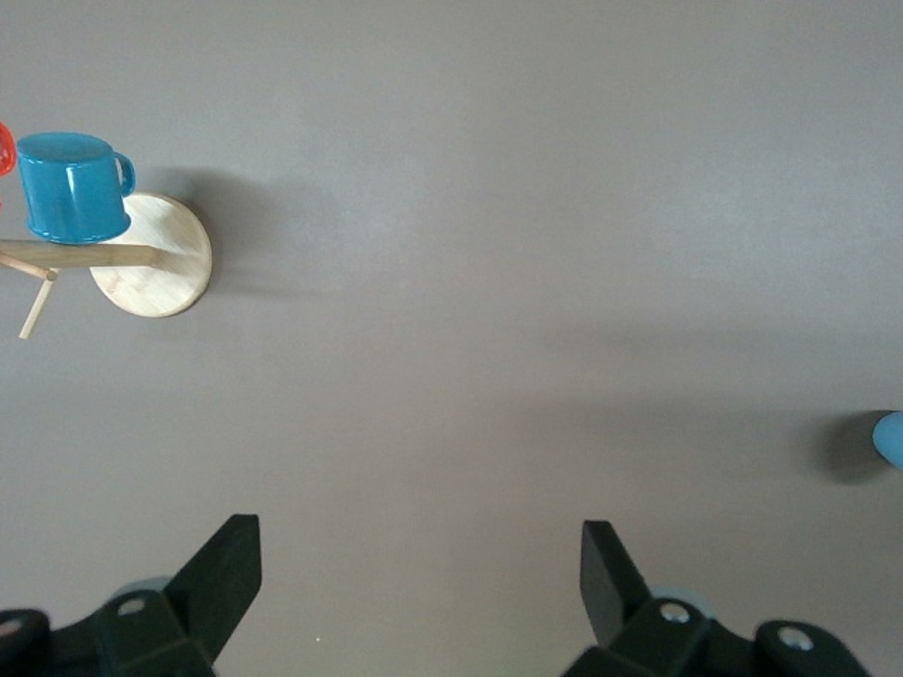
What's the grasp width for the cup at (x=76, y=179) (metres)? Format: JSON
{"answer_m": 0.089}
